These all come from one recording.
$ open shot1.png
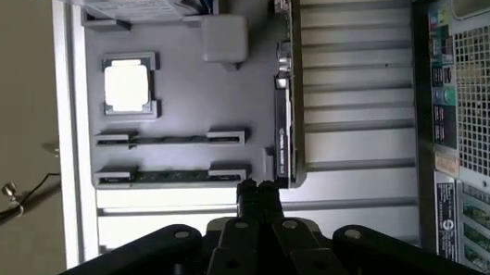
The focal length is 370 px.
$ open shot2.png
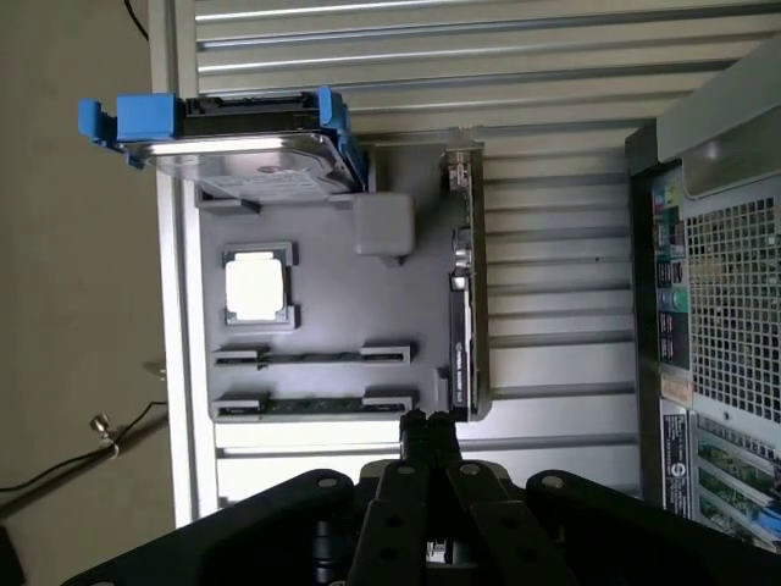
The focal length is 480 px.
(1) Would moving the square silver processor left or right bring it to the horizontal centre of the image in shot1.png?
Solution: right
